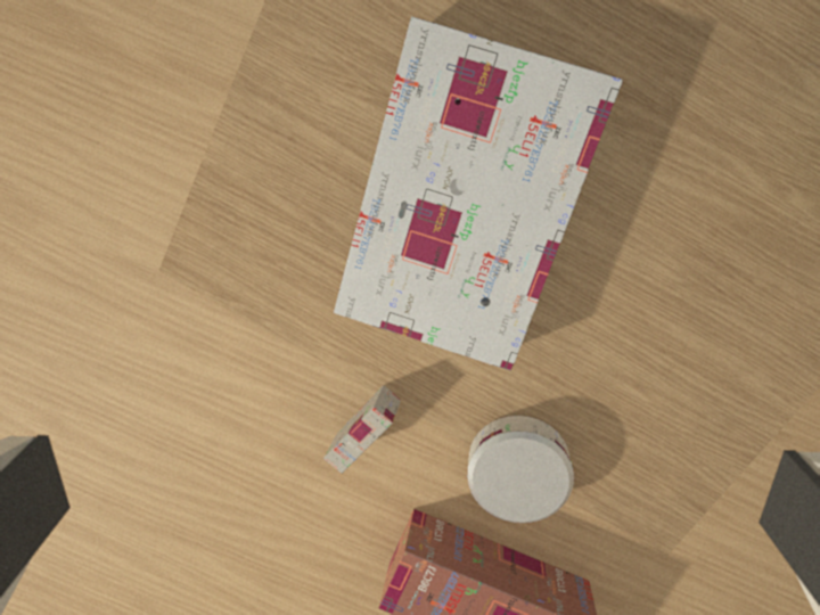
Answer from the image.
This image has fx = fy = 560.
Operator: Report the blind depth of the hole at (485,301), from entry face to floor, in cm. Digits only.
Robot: 0.8
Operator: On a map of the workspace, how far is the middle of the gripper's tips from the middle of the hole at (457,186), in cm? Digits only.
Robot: 2.2
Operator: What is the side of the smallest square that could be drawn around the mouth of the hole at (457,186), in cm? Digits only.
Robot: 1.1
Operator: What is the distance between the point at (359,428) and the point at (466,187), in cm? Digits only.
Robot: 20.8
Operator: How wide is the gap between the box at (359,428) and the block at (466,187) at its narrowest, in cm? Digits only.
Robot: 6.7
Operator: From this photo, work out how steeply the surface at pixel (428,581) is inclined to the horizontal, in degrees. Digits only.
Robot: 0
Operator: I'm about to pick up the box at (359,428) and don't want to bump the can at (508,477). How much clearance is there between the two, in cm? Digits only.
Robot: 7.1
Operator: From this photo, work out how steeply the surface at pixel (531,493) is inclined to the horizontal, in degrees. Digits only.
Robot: 0
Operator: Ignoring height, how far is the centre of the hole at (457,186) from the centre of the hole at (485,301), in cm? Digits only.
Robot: 8.4
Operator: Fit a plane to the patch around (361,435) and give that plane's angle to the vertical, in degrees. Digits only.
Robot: 90
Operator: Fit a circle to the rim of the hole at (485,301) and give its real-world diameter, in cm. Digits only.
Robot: 0.7
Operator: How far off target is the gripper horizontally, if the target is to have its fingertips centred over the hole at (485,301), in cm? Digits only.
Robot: 6.4
